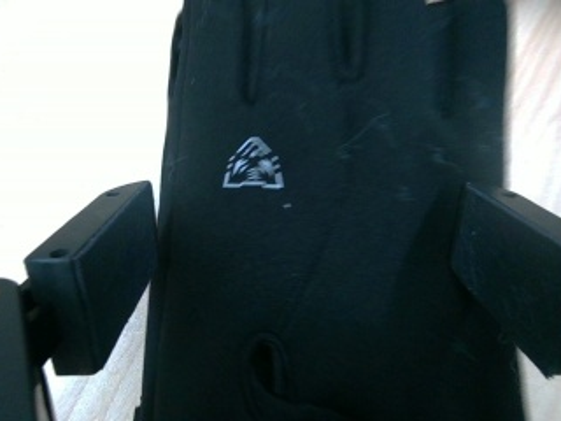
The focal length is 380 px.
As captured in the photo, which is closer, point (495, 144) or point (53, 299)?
point (53, 299)

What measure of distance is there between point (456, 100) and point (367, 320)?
8.4cm

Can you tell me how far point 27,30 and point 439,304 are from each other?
17.9cm

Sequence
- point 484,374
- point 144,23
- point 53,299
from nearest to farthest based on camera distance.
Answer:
1. point 53,299
2. point 484,374
3. point 144,23

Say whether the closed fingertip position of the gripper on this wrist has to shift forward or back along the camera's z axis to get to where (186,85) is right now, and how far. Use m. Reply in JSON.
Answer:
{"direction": "forward", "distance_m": 0.020}

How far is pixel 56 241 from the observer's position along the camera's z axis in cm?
7.1

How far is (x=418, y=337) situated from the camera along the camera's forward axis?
0.341ft

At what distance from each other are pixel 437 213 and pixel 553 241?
0.047 metres

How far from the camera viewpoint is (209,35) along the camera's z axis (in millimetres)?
140

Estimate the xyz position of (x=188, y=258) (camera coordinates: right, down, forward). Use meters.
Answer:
(-0.027, 0.014, 0.113)

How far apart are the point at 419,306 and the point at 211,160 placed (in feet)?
0.251

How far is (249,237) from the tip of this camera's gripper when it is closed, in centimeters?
2.0

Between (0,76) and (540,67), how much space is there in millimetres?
205

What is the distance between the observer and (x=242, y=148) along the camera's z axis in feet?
0.409

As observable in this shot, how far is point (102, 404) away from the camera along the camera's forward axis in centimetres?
11.4

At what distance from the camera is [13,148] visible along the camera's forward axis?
0.136 metres

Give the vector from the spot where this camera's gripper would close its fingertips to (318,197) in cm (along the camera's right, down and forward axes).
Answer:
(0.2, -0.6, 0.7)

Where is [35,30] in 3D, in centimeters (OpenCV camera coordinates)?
(-9.6, -7.1, 14.8)

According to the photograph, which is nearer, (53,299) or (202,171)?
(53,299)

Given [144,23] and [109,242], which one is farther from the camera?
[144,23]

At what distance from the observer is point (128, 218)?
0.087 m

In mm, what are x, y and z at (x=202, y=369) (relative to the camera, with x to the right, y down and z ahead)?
(-21, 43, 103)

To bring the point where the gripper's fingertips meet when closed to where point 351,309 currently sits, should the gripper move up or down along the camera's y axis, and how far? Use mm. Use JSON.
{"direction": "down", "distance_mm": 26}

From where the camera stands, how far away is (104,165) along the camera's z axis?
0.439 ft

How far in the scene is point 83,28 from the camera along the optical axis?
14.9cm

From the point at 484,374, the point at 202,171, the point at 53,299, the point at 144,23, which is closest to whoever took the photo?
the point at 53,299

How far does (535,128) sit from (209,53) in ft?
0.398
